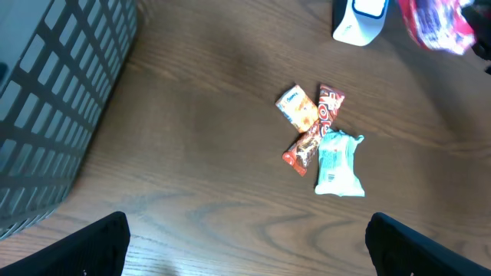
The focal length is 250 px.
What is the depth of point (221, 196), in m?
0.414
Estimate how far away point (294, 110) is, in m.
0.458
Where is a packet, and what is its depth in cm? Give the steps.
Pixel: (297, 107)
Opposite edges: (284, 93), (312, 124)
Size in the image = √((312 − 284)² + (124 − 93)²) = 42 px
Actual size ≈ 7.7 cm
Distance from the camera = focal length × actual size / size in the image = 250 × 7.7 / 42 = 45.8 cm
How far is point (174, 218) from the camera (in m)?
0.390
